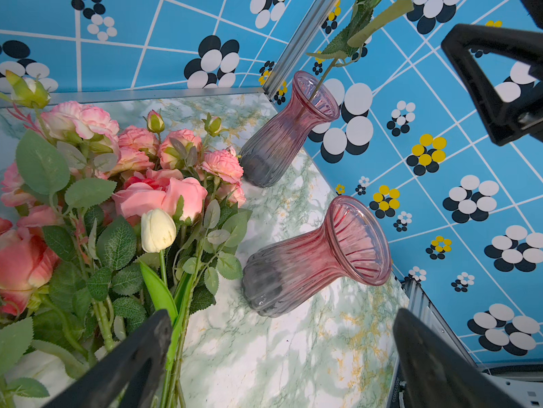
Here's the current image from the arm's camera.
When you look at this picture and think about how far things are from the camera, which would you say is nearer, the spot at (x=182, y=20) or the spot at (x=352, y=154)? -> The spot at (x=182, y=20).
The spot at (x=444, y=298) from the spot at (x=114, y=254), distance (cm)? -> Roughly 80.7 centimetres.
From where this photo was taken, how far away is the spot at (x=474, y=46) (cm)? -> Roughly 13.0 centimetres.
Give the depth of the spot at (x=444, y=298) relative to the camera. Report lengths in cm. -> Roughly 65.8 centimetres.
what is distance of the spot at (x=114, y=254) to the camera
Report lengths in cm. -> Roughly 25.8 centimetres.
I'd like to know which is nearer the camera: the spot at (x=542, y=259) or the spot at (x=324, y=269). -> The spot at (x=324, y=269).
